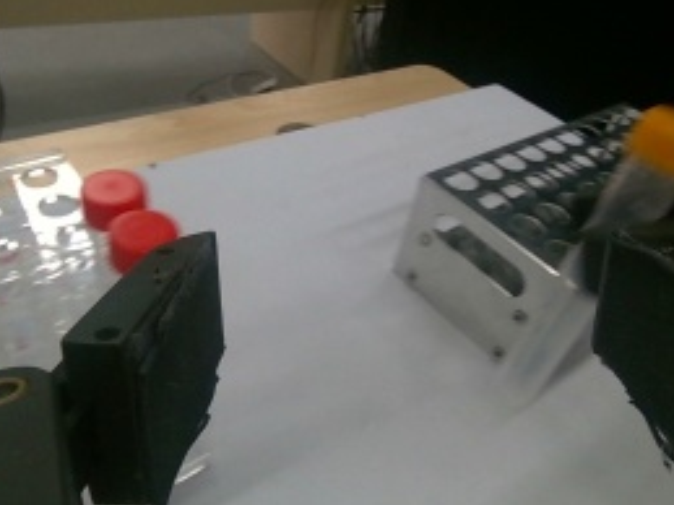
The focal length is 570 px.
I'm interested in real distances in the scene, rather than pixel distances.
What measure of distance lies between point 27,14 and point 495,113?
3.946ft

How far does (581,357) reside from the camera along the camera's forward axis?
1.086ft

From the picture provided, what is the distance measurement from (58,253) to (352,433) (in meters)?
0.154

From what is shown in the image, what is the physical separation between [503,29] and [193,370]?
4.403 ft

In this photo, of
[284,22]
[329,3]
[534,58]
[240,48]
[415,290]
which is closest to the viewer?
[415,290]

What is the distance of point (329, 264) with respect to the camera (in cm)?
35.8

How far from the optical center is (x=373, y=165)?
0.453 m

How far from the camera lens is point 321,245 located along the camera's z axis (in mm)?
370

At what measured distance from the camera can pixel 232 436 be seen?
0.849 feet

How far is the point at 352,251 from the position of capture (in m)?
0.371

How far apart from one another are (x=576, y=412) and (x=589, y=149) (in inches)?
6.98

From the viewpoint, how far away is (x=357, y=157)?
459mm

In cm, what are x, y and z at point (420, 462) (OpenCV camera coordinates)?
(3.9, 9.9, 26.4)

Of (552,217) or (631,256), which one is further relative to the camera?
(552,217)

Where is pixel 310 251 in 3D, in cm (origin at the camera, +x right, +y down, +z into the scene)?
(-1.6, -0.1, 36.4)

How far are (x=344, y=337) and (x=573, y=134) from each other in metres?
0.221

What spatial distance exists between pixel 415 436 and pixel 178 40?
7.448ft

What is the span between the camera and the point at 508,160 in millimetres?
347

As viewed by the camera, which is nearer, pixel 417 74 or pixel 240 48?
pixel 417 74

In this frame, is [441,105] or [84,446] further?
[441,105]

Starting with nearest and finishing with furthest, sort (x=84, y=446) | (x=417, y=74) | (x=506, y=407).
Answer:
(x=84, y=446) → (x=506, y=407) → (x=417, y=74)

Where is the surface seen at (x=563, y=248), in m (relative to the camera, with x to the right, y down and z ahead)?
(0.116, -0.002, 0.286)

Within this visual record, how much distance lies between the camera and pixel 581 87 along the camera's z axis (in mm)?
1116
